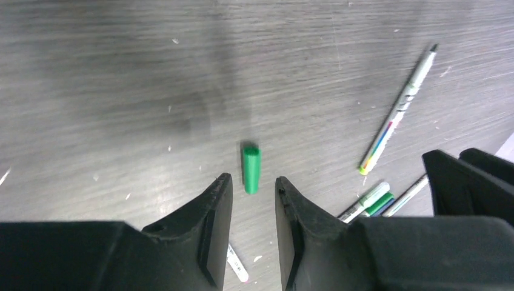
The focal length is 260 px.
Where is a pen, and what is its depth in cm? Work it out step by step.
Position in the image: (411, 89)
Edges: (361, 174), (437, 44)
Size in pixels = √((437 − 361)² + (174 − 44)²) = 151 px
Physical size ≈ 13.3 cm
Depth = focal length × physical size / size in pixels = 260 × 13.3 / 151 = 22.9 cm
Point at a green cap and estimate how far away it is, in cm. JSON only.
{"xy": [250, 151], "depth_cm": 18.2}
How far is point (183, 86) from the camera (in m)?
0.139
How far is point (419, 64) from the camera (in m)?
0.219
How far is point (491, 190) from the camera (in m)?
0.156
